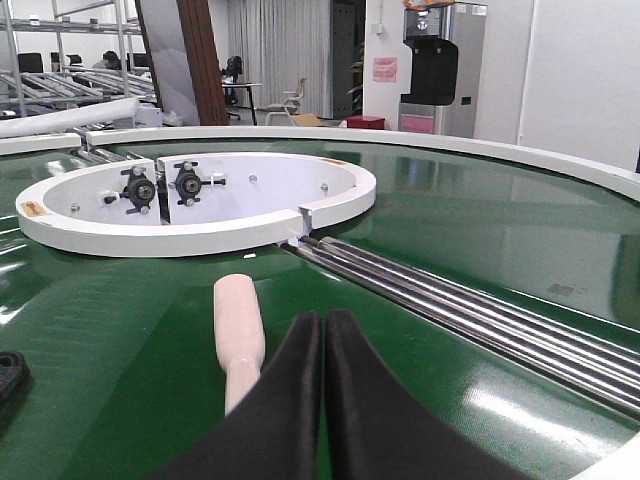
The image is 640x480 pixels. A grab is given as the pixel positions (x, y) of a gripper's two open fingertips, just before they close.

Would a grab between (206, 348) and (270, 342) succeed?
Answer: Yes

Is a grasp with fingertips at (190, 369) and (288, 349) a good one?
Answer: Yes

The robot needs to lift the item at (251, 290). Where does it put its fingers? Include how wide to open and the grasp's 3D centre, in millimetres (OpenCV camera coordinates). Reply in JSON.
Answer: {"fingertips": [[202, 361], [277, 352]], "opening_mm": 59, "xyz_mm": [-64, 108, 395]}

